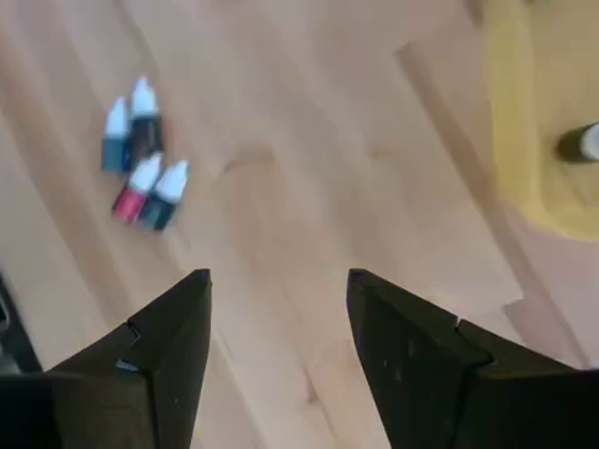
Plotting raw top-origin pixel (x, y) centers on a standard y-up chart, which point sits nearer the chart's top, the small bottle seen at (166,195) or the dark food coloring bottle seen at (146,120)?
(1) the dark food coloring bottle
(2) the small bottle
2
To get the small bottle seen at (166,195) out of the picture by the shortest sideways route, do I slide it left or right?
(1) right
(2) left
2
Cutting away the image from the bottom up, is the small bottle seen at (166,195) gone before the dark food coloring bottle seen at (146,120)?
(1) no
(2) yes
2
